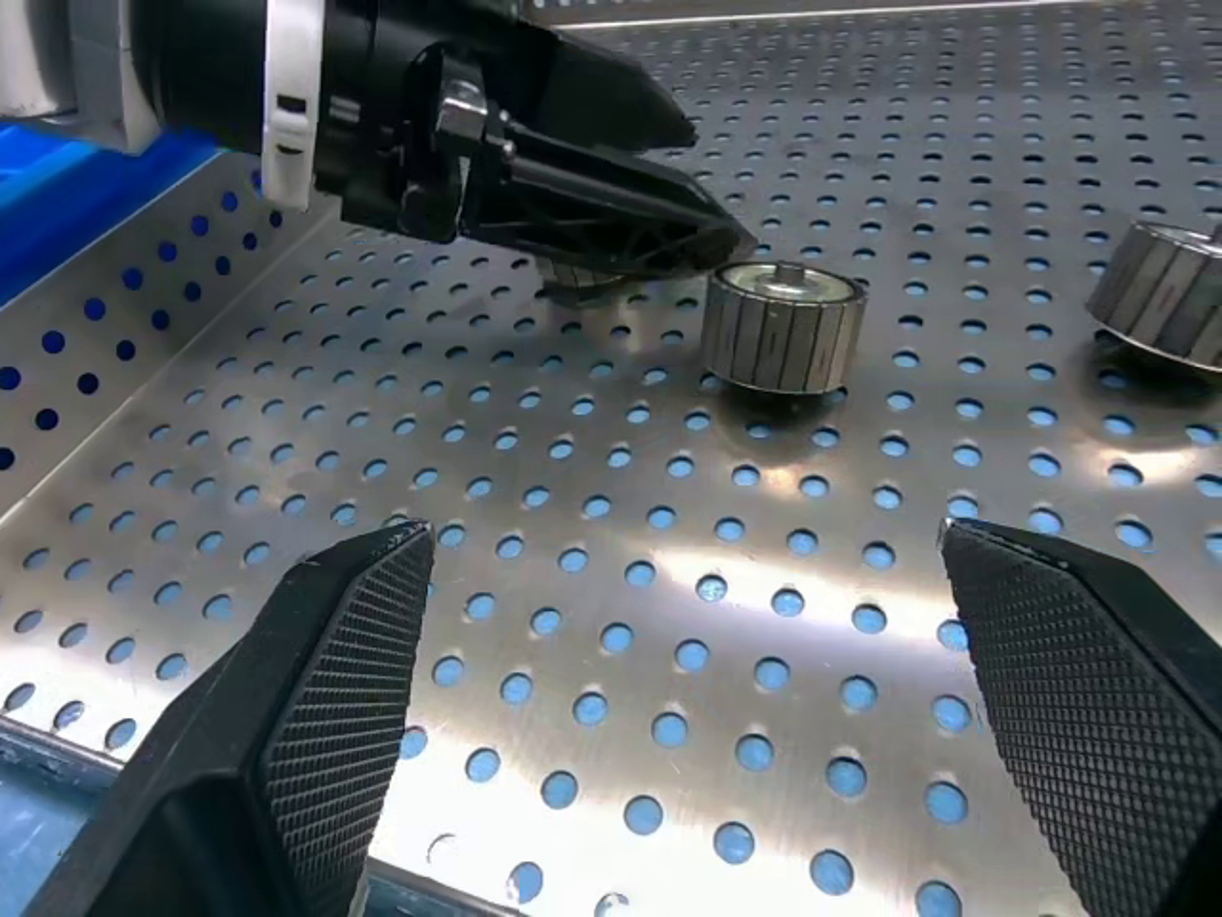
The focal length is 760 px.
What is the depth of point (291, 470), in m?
0.21
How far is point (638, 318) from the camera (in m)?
0.23
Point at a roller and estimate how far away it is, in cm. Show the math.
Position in the image: (785, 331)
Endpoints: (704, 308), (854, 346)
Size in pixels = √((854 - 704)² + (346 - 308)²) = 155 px
Real size ≈ 3.7 cm
Distance = focal length · real size / size in pixels = 760 · 3.7 / 155 = 18.1 cm
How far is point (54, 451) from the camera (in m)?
0.22
